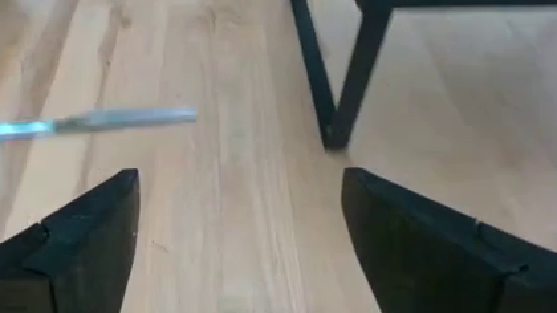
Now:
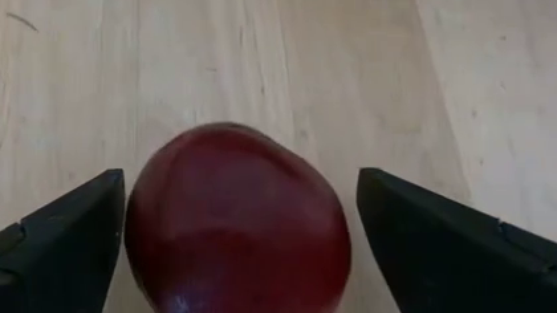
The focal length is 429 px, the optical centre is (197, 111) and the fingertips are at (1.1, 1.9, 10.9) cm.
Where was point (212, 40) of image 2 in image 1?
[261, 263]
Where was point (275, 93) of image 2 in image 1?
[296, 297]
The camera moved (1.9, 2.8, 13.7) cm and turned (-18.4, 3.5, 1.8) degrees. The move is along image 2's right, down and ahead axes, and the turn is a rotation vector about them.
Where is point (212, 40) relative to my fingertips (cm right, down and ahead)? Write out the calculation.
In image 1: (261, 263)
Lens distortion: small
Without the rotation = (261, 263) rotated by (18.4, -3.5, -1.8) degrees = (234, 117)
Disparity in y = 117 - 40 = 77 px
Pixels from centre = 117 - 111 = 6 px
Depth = (focal length × move down - pixels from centre × move ahead) / disparity = (429 × 2.8 - 6 × 13.7) / 77 = (1201.2 - 82.2) / 77 = 1119 / 77 = 14.5 cm
Right of the camera = (x - centre x) × depth / focal length = (212 - 197) × 14.5 / 429 = 0.5 cm
Down from the camera = (y - centre y) × depth / focal length = (40 - 111) × 14.5 / 429 = -2.4 cm
Offset = (right, down, depth) - fingertips = (0.5, -2.4, 14.5) - (1.1, 1.9, 10.9) = (-0.6, -4.3, 3.6) cm
Is that point where the fingertips would close? no
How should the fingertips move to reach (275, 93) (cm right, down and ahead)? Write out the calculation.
In image 1: (296, 297)
Lens distortion: small
Without the rotation = (296, 297) rotated by (18.4, -3.5, -1.8) degrees = (265, 145)
Disparity in y = 145 - 93 = 52 px
Pixels from centre = 145 - 111 = 34 px
Depth = (focal length × move down - pixels from centre × move ahead) / disparity = (429 × 2.8 - 34 × 13.7) / 52 = (1201.2 - 465.8) / 52 = 735.4 / 52 = 14.1 cm
Right of the camera = (x - centre x) × depth / focal length = (275 - 197) × 14.1 / 429 = 2.6 cm
Down from the camera = (y - centre y) × depth / focal length = (93 - 111) × 14.1 / 429 = -0.6 cm
Offset = (right, down, depth) - fingertips = (2.6, -0.6, 14.1) - (1.1, 1.9, 10.9) = (1.5, -2.5, 3.2) cm
Is that point where the fingertips would close? no
